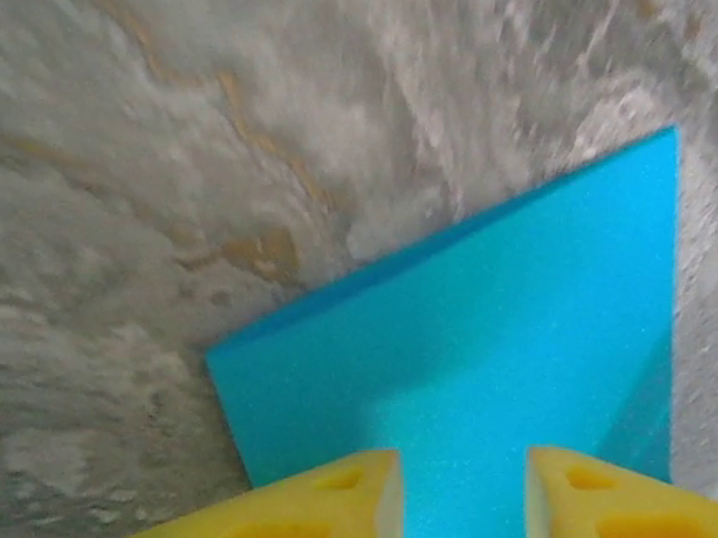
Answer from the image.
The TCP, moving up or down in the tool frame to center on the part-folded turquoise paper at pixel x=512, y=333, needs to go 0.7 cm up.
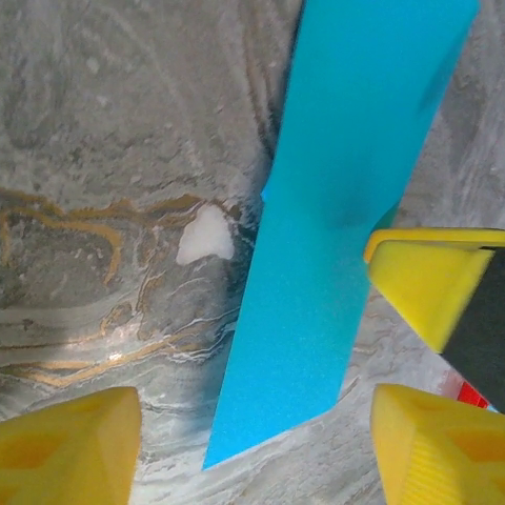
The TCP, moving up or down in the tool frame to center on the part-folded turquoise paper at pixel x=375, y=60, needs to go 7.1 cm up.
